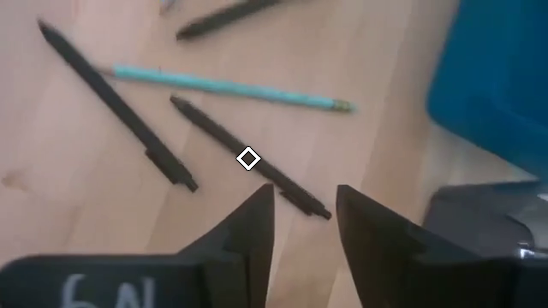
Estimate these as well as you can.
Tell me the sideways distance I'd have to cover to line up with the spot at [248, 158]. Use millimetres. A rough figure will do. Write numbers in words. twenty-nine millimetres to the left
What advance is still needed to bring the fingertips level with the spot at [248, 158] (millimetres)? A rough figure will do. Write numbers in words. eighty-eight millimetres
